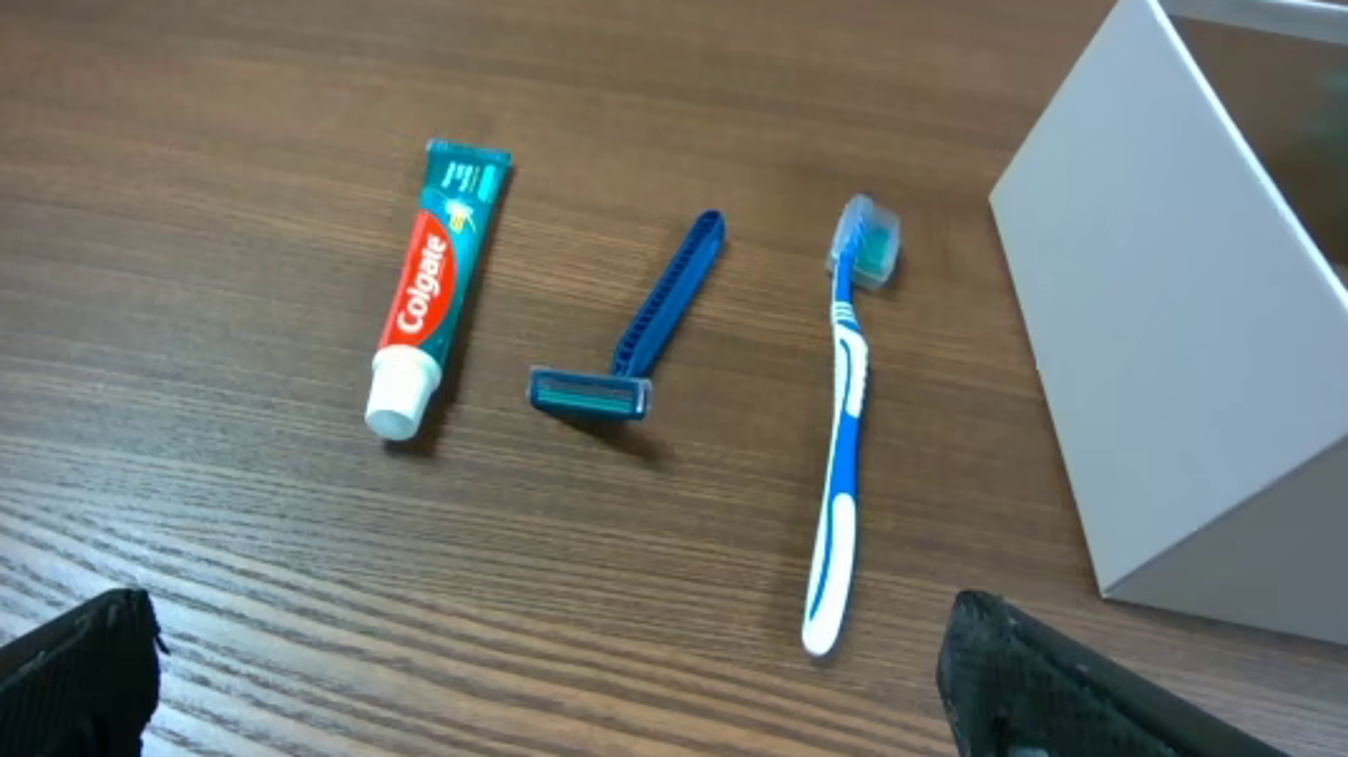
The true width of the toothpaste tube at (466,172) is 2.2 cm.
The distance between the lens and the blue razor at (612,398) is 25.6 cm.
